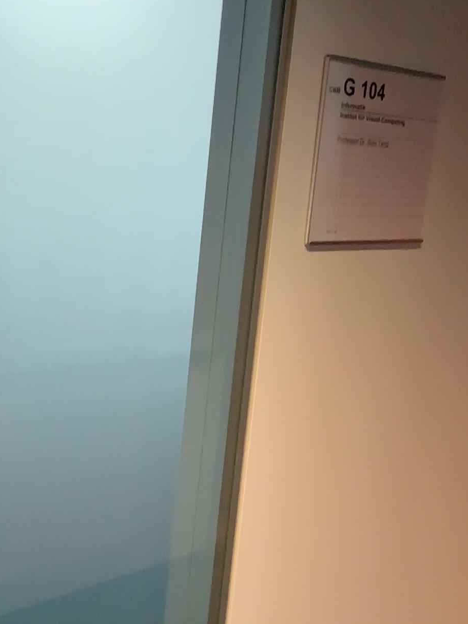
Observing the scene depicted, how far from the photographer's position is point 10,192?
819 millimetres

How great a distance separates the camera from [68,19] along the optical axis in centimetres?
81

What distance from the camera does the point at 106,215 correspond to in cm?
89

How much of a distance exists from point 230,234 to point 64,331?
0.21 meters

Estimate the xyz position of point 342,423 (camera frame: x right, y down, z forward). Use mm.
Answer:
(140, 145, 1068)

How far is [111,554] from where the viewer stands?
1.00 metres

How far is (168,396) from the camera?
101 centimetres

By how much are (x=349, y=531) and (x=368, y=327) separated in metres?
0.29

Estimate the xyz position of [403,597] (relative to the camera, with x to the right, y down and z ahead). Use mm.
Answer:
(257, 432, 1256)

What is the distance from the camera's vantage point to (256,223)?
2.96ft

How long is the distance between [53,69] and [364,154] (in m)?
0.38

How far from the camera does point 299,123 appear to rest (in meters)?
0.90

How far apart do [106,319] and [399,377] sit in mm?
430

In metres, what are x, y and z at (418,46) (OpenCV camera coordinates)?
(0.23, -0.33, 0.99)

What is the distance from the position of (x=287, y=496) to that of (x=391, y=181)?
42 cm

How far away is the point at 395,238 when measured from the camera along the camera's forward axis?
104cm

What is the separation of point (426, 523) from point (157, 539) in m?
0.44

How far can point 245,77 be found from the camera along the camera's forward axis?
885 millimetres
